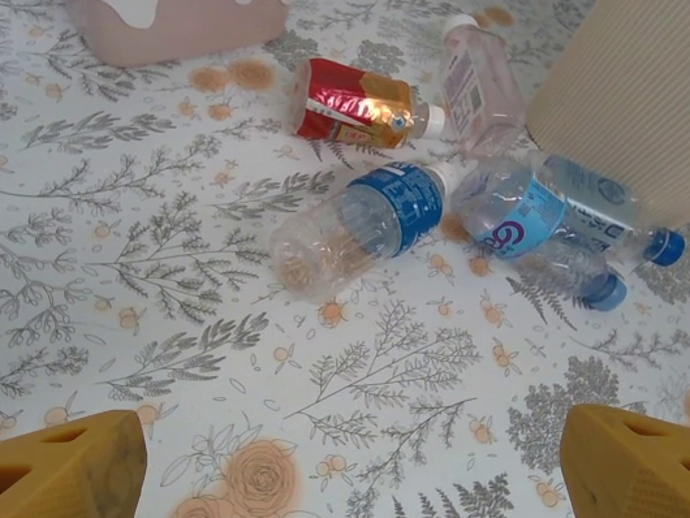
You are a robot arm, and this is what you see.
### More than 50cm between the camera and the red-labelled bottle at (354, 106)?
no

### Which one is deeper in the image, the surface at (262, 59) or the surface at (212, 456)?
My answer is the surface at (262, 59).

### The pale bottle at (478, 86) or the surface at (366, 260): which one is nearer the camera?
That would be the surface at (366, 260).

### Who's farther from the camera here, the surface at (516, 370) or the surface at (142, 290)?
The surface at (516, 370), by depth.

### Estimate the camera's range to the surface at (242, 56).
Close to 47.1cm.

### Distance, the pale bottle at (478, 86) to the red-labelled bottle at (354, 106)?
It's about 12.8cm.

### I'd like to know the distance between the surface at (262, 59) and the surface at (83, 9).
Around 15.5cm.

